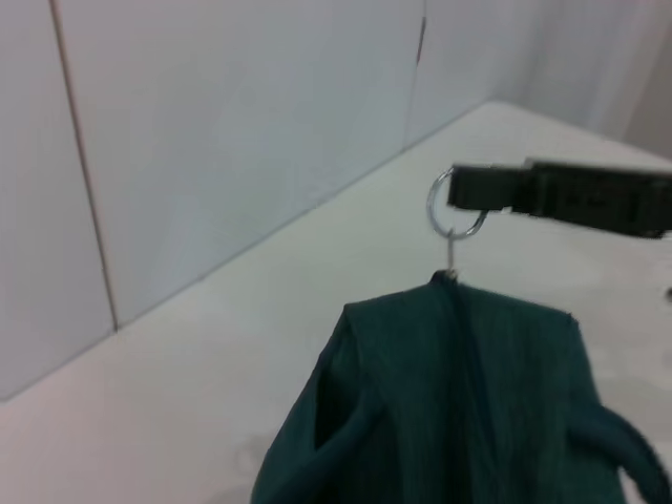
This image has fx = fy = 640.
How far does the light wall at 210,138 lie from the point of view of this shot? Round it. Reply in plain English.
About 48 centimetres from the camera.
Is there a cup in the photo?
No, there is no cup in the photo.
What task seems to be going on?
Holding up a garment on a hanger by its hook
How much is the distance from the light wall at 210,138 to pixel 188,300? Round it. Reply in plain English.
I'd say 14 centimetres.
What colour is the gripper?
The gripper is black.
